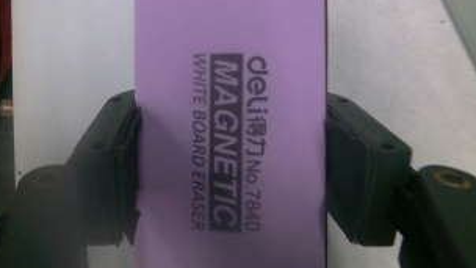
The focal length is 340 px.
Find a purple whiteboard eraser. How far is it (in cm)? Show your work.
Location: (230, 77)
Edges: (138, 105), (324, 105)
Apparent size = 324 - 138 = 186 px
Physical size ~ 4.4 cm
Distance from the camera = focal length * physical size / apparent size = 340 * 4.4 / 186 = 8.0 cm
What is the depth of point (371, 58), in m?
0.13
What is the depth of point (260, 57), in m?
0.08
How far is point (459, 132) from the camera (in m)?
0.12
